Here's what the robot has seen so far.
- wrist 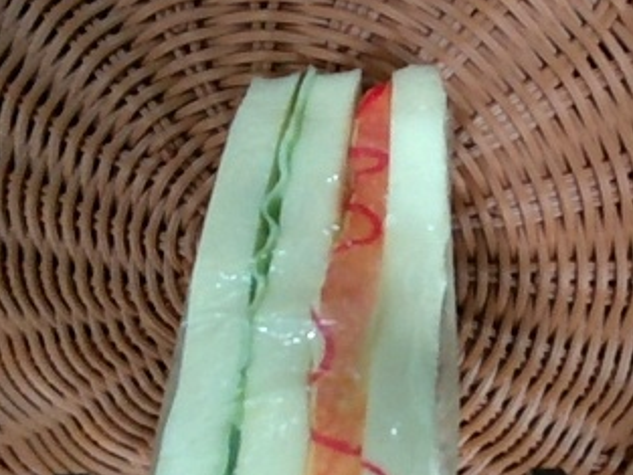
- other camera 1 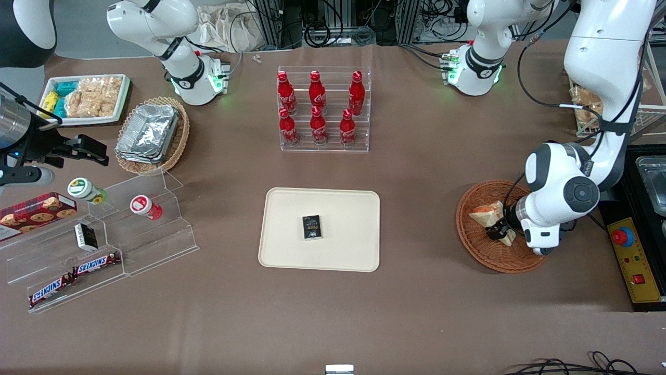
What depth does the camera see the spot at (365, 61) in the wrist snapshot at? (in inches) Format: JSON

{"value_in": 7.7}

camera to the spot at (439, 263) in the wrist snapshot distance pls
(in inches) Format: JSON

{"value_in": 6.1}

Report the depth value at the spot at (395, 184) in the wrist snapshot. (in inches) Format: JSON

{"value_in": 6.3}

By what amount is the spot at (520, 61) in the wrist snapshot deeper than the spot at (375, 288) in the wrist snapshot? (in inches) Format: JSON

{"value_in": 1.3}

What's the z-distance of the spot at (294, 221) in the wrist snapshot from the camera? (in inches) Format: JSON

{"value_in": 6.3}

